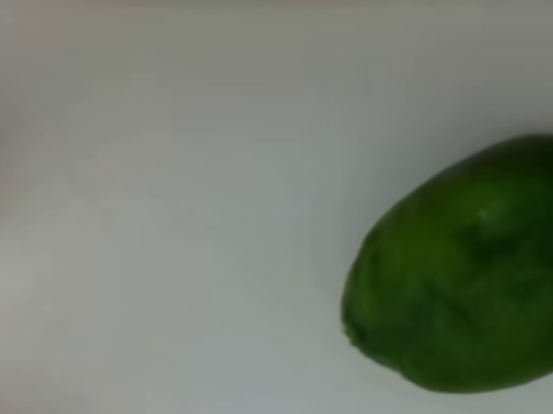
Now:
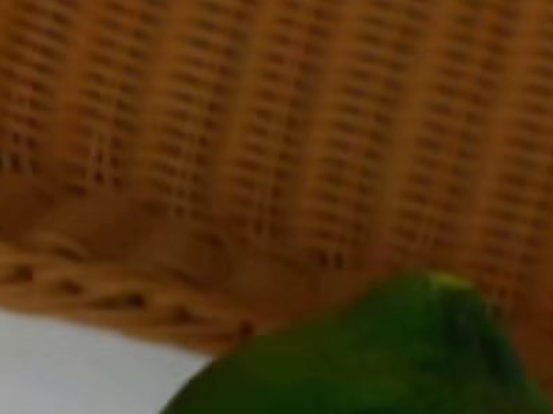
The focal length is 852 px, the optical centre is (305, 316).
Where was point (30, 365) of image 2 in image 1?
[202, 126]
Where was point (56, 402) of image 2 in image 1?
[234, 154]
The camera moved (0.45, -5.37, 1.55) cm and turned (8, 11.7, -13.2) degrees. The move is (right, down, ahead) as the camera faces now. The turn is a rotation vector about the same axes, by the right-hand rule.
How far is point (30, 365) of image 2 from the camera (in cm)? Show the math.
Match in image 1: (202, 126)
Lens distortion: small
With the camera's turn undone = (202, 126) rotated by (-8, -11.7, 13.2) degrees = (59, 203)
Shift in y = 203 − 365 = -162 px
Pixels from centre = 203 − 316 = -113 px
Depth = (focal length × move down − pixels from centre × move ahead) ÷ shift = (852 × (-5.37) − (-113) × 1.55) ÷ (-162) = (-4575.24 − (-175.15)) ÷ (-162) = -4400.09 ÷ (-162) = 27.2 cm
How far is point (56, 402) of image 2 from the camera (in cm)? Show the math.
Match in image 1: (234, 154)
Lens distortion: small
With the camera's turn undone = (234, 154) rotated by (-8, -11.7, 13.2) degrees = (84, 238)
Shift in y = 238 − 402 = -164 px
Pixels from centre = 238 − 316 = -78 px
Depth = (focal length × move down − pixels from centre × move ahead) ÷ shift = (852 × (-5.37) − (-78) × 1.55) ÷ (-164) = (-4575.24 − (-120.9)) ÷ (-164) = -4454.34 ÷ (-164) = 27.2 cm
